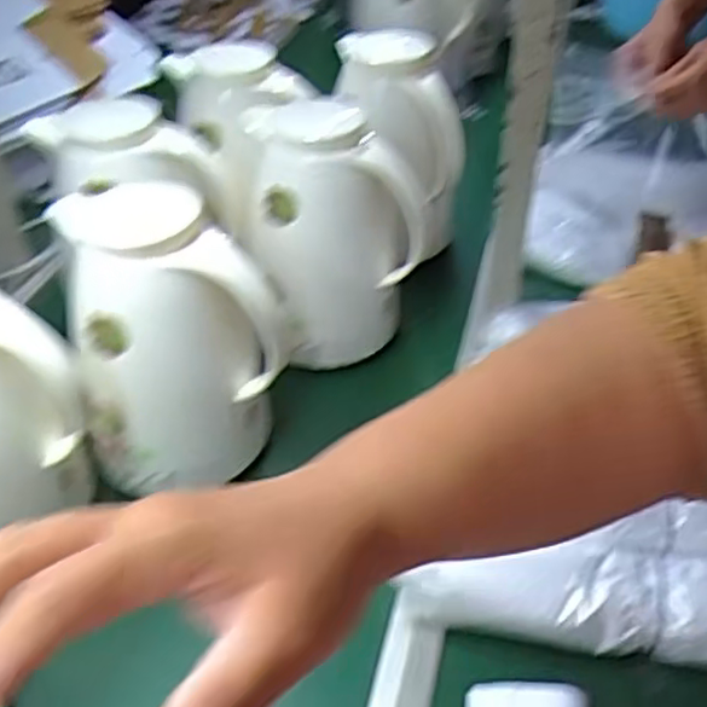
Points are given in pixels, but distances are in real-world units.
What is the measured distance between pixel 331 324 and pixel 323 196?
5.66 inches

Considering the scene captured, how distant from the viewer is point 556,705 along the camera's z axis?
21.17 inches

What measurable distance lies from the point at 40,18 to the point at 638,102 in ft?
2.680

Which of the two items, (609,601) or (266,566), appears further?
(609,601)

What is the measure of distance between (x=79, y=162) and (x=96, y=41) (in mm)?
510

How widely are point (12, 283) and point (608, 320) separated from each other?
79.2 centimetres

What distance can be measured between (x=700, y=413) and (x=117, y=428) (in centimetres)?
47.7

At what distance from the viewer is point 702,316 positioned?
0.329 metres

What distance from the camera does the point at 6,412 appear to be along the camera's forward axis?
22.33 inches

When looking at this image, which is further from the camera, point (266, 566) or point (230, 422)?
point (230, 422)

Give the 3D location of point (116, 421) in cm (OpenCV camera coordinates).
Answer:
(-19.7, 5.6, 65.6)

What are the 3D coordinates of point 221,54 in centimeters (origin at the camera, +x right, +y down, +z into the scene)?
(-14.6, -33.2, 86.0)

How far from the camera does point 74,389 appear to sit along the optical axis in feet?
1.924

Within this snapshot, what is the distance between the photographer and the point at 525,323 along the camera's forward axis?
2.409ft

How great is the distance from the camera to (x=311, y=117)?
0.771 meters

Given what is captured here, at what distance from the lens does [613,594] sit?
1.919 feet

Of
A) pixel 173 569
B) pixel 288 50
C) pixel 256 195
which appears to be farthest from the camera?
pixel 288 50

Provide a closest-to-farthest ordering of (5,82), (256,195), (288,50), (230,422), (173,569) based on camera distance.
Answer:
(173,569)
(230,422)
(256,195)
(5,82)
(288,50)

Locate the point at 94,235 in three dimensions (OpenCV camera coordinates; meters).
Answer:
(-0.217, -0.100, 0.654)

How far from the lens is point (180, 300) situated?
59.4cm

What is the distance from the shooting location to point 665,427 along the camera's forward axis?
32.8 cm

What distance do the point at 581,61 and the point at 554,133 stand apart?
9.5cm
